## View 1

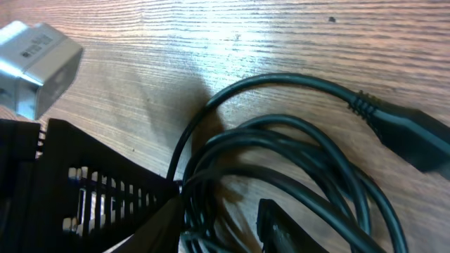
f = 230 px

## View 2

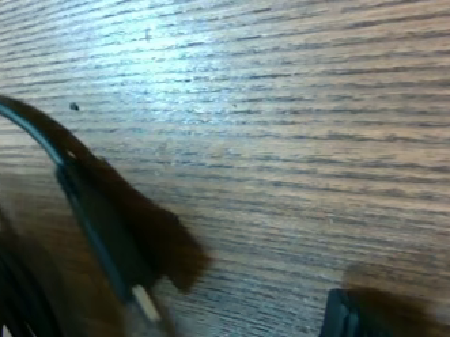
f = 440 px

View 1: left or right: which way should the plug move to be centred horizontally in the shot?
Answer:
left
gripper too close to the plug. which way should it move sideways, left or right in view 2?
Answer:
right
